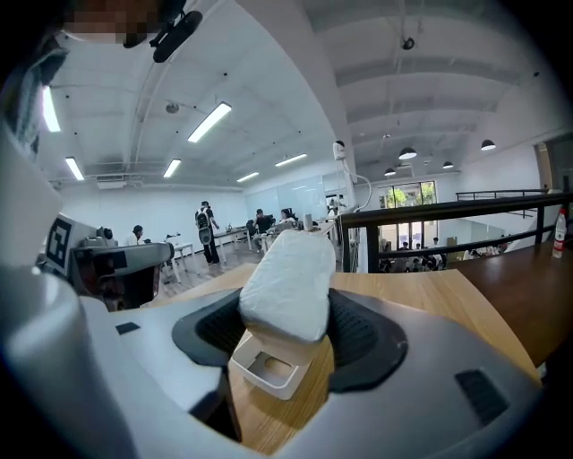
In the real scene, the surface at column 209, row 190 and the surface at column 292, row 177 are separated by 3734 millimetres, point to point.
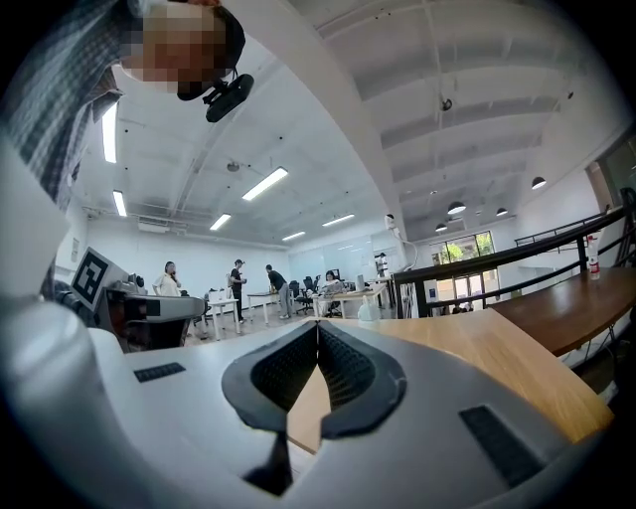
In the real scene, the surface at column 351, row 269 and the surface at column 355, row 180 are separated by 3146 millimetres, point to point.
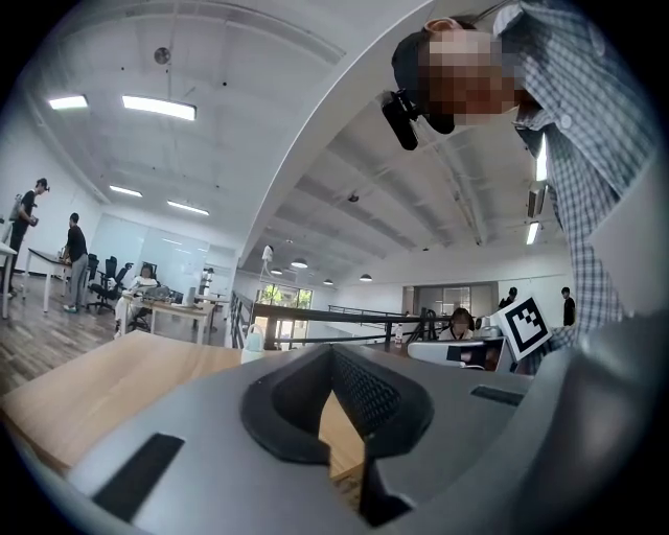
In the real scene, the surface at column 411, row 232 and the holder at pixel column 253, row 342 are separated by 5488 millimetres, point to point.
